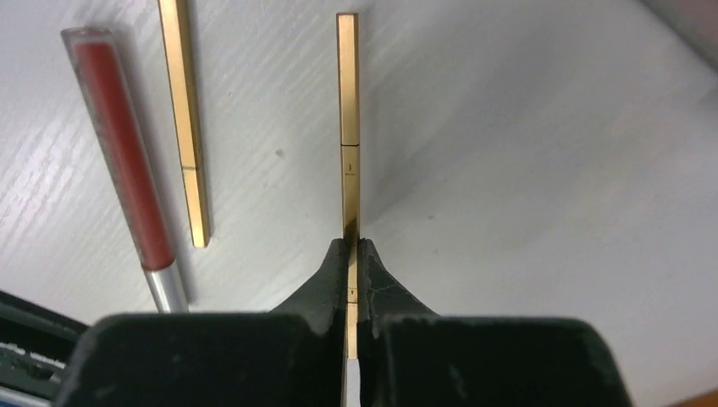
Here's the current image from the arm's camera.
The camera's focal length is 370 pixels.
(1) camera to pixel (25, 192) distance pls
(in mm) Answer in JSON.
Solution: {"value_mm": 144}
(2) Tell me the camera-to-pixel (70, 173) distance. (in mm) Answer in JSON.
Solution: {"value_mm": 140}
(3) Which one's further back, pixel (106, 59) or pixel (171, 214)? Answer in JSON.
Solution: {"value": "pixel (171, 214)"}
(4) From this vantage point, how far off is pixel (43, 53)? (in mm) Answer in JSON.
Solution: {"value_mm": 115}
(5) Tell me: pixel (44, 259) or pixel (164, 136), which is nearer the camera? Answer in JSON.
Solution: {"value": "pixel (164, 136)"}
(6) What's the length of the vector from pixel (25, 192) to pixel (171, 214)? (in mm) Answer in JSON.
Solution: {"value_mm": 55}
